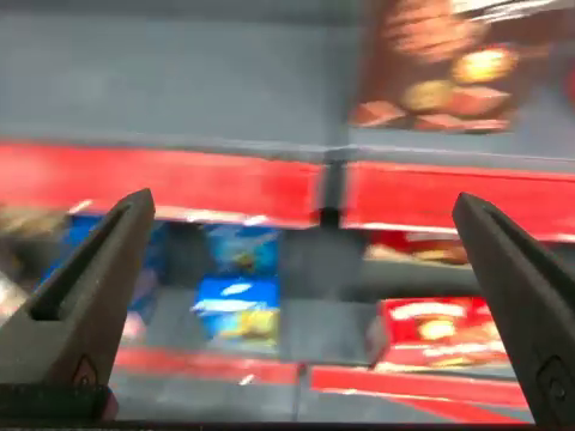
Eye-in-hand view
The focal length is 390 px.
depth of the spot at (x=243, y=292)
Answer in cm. 48.9 cm
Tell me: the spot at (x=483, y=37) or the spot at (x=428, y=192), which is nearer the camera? The spot at (x=483, y=37)
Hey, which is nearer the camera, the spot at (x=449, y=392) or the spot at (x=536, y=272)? The spot at (x=536, y=272)
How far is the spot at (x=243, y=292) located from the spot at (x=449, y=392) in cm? 33.8 cm
